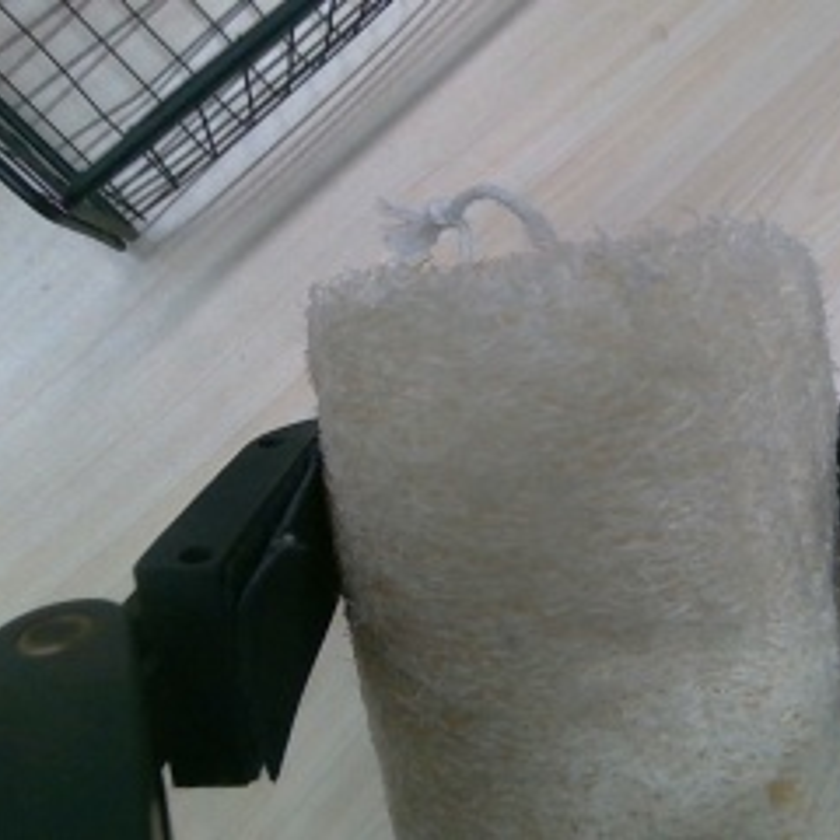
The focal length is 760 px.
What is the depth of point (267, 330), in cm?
22.8
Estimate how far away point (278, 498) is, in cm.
8.1
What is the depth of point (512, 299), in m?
0.07
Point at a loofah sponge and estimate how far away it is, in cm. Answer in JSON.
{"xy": [596, 540], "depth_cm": 7.4}
